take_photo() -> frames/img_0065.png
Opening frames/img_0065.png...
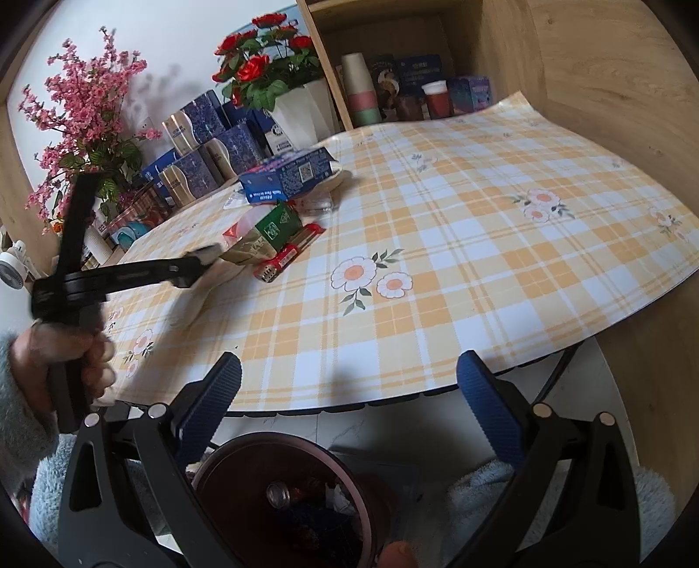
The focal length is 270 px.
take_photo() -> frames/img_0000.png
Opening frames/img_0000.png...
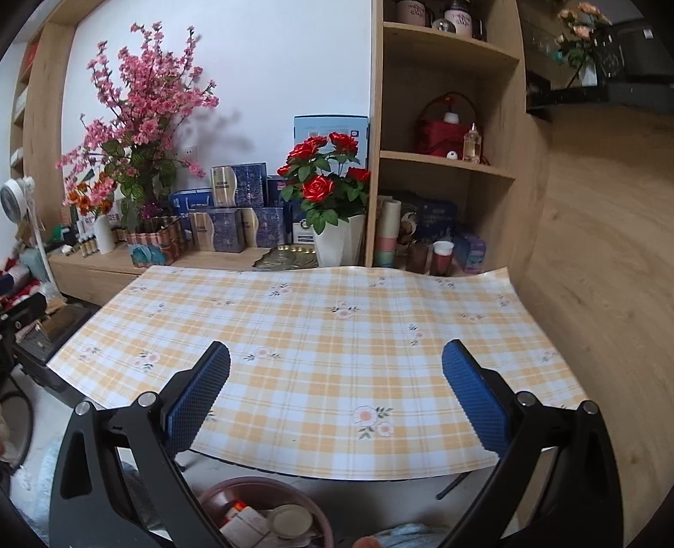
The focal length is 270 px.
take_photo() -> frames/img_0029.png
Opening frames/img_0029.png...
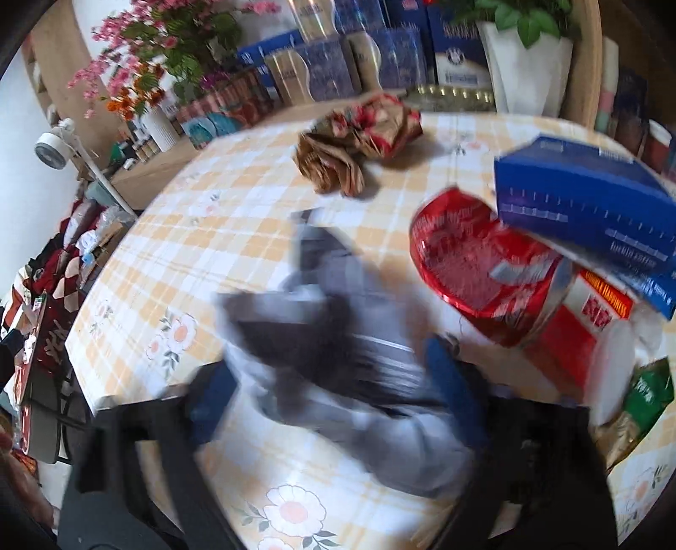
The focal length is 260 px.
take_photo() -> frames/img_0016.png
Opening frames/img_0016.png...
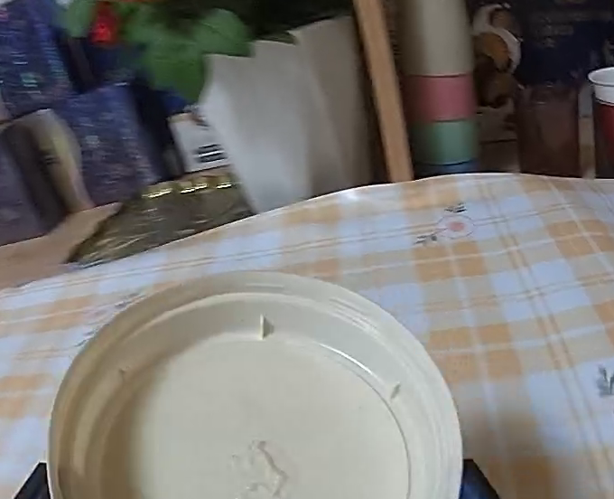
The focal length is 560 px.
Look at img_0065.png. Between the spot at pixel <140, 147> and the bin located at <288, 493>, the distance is one hundred thirty-five centimetres.
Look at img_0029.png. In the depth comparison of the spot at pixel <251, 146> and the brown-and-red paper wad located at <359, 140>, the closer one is the brown-and-red paper wad located at <359, 140>.
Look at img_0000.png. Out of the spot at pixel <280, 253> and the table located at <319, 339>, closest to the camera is the table located at <319, 339>.
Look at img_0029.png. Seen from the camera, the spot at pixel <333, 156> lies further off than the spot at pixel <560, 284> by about thirteen centimetres.
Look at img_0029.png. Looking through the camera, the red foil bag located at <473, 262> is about thirteen centimetres away.
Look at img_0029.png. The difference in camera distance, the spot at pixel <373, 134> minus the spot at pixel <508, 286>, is twelve centimetres.
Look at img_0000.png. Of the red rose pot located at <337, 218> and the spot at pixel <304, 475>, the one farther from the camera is the red rose pot located at <337, 218>.
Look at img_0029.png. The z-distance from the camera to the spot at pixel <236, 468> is twelve centimetres.
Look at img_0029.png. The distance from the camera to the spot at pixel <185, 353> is nineteen centimetres.
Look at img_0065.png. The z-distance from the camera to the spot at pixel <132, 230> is seventy centimetres.
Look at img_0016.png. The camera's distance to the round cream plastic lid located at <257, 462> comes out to eleven centimetres.
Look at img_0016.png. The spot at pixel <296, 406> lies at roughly twelve centimetres from the camera.
